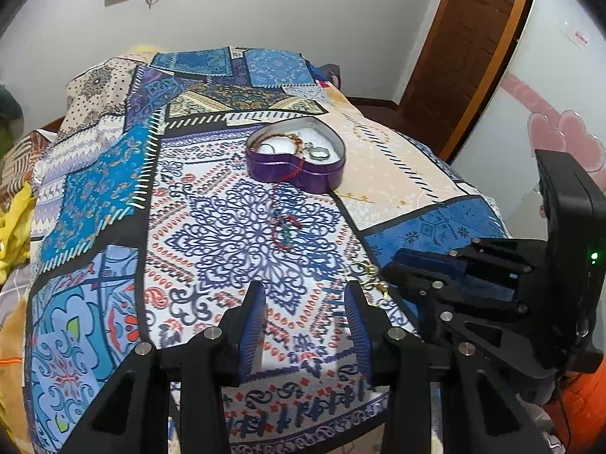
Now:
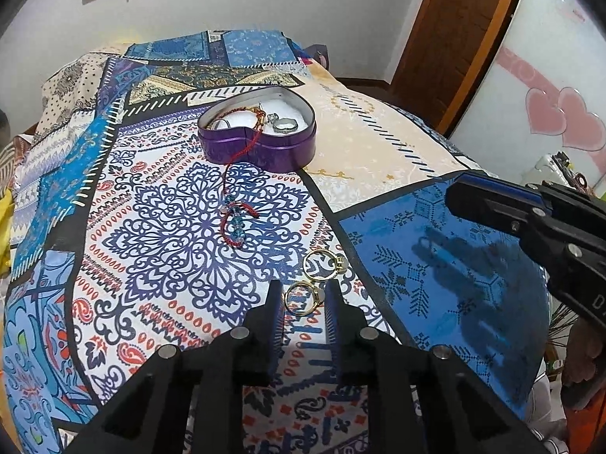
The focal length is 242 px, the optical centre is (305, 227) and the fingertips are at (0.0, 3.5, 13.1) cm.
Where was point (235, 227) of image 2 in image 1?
[284, 236]
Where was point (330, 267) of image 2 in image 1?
[359, 270]
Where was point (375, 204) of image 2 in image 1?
[391, 224]
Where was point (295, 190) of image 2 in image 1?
[329, 209]
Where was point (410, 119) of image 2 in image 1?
[419, 149]
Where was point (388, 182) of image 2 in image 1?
[401, 207]
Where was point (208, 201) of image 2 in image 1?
[258, 213]
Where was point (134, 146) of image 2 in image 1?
[180, 158]
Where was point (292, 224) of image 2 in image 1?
[329, 236]
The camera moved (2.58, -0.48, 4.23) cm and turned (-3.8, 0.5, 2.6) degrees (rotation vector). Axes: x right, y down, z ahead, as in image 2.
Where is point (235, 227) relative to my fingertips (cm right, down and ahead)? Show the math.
In image 1: (284, 236)
Lens distortion: small
Corrected for the turn = (284, 236) rotated by (3.8, -0.5, -2.6) degrees = (282, 221)
Shift in x = 282 - 235 = 47 px
Pixels from centre = 282 - 305 = -23 px
Depth = (focal length · move right - pixels from centre · move ahead) / shift = (242 · 2.58 - (-23) · 4.23) / 47 = (624.36 - (-97.29)) / 47 = 721.65 / 47 = 15.4 cm
Right of the camera ≈ -4.6 cm
Down from the camera ≈ 0.0 cm
Offset = (right, down, depth) - fingertips = (-4.6, 0.0, 15.4) - (0.0, 3.5, 13.1) = (-4.6, -3.5, 2.3) cm
If I closed now, would that point be between the fingertips? no
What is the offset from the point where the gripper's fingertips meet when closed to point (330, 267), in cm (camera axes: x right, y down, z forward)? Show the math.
In image 1: (359, 270)
Lens distortion: small
Corrected for the turn = (359, 270) rotated by (3.8, -0.5, -2.6) degrees = (358, 251)
Shift in x = 358 - 330 = 28 px
Pixels from centre = 358 - 305 = 53 px
Depth = (focal length · move right - pixels from centre · move ahead) / shift = (242 · 2.58 - 53 · 4.23) / 28 = (624.36 - 224.19) / 28 = 400.17 / 28 = 14.3 cm
Right of the camera = (x - centre x) · depth / focal length = (330 - 305) · 14.3 / 242 = 1.5 cm
Down from the camera = (y - centre y) · depth / focal length = (267 - 227) · 14.3 / 242 = 2.4 cm
Offset = (right, down, depth) - fingertips = (1.5, 2.4, 14.3) - (0.0, 3.5, 13.1) = (1.5, -1.1, 1.2) cm
If I closed now, would that point be between the fingertips? maybe
